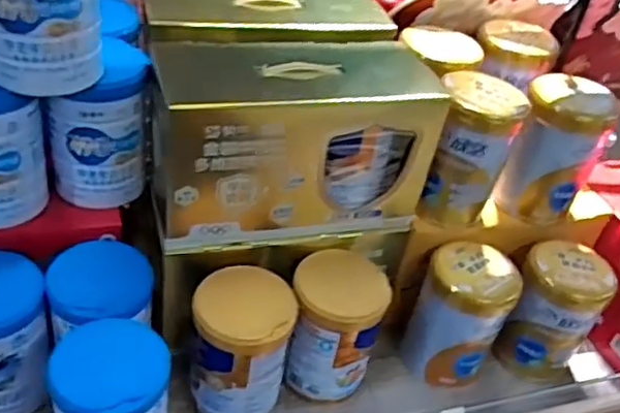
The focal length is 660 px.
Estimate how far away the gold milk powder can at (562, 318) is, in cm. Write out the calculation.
Opposite edges: (581, 244), (533, 379)
Actual span ~ 22.0 cm
Span in pixels = sqrt((581 - 533)**2 + (379 - 244)**2) = 143 px
Distance from the camera = focal length * actual span / span in pixels = 660 * 22.0 / 143 = 101.5 cm
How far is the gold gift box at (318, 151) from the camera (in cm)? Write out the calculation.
Opposite edges: (154, 138), (442, 130)
Actual span ~ 38.1 cm
Span in pixels = sqrt((442 - 154)**2 + (138 - 130)**2) = 288 px
Distance from the camera = focal length * actual span / span in pixels = 660 * 38.1 / 288 = 87.3 cm
